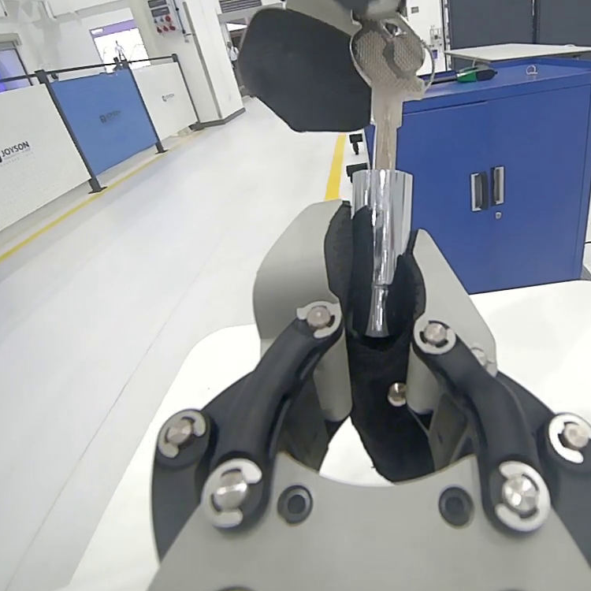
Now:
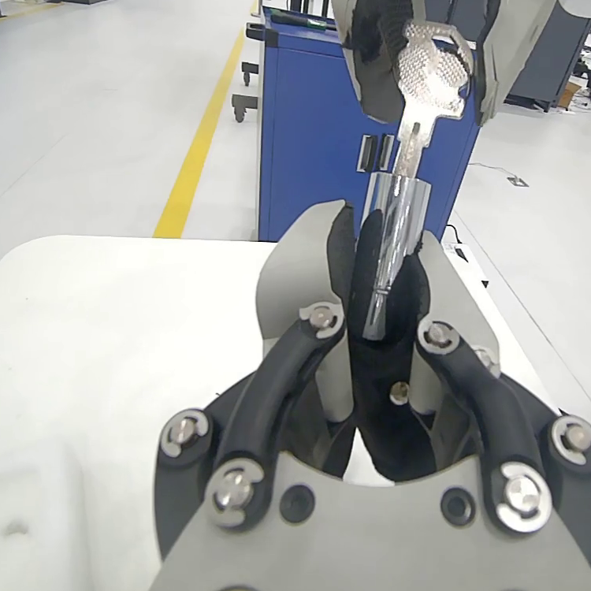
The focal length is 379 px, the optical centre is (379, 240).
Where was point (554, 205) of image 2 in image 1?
out of view
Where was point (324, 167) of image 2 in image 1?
[439, 215]
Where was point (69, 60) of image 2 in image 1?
[218, 172]
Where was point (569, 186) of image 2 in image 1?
out of view
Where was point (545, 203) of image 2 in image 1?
out of view
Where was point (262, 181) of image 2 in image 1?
hidden
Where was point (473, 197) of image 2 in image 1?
out of view
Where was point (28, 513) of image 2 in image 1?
out of view
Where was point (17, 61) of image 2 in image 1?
[181, 183]
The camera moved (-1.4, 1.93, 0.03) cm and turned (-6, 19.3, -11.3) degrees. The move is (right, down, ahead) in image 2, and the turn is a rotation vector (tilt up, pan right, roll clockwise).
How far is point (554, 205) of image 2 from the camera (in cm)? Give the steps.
Same point in image 1: out of view, so can't triangulate
Estimated depth ≈ 246.8 cm
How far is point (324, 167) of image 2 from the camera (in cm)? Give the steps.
Same point in image 1: (439, 215)
Lens distortion: small
Corrected for the turn = (439, 215) rotated by (6, -19.3, 11.3) degrees = (319, 174)
Disparity in y = 174 - 167 = 7 px, too small to triangulate
Estimated depth ≈ 106.0 cm
